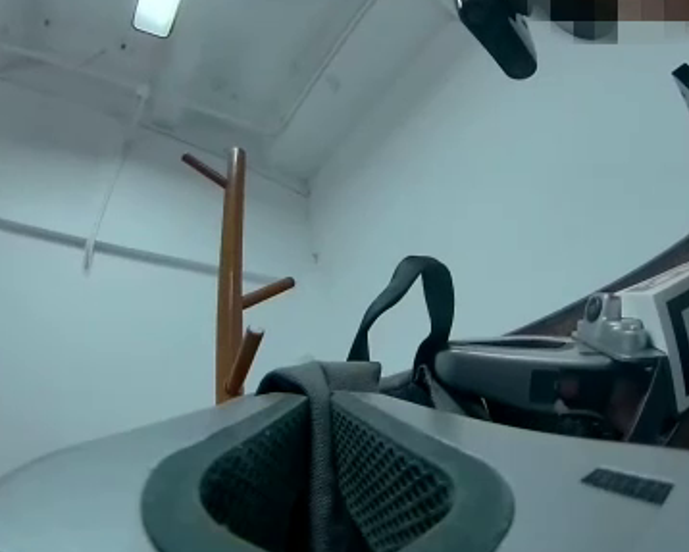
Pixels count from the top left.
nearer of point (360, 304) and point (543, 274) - Point (543, 274).
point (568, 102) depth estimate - 0.9 m.
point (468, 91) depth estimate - 1.3 m.
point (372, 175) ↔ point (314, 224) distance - 0.7 m.
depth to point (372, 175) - 1.8 m.
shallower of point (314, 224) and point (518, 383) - Point (518, 383).
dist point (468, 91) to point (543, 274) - 1.0 m.
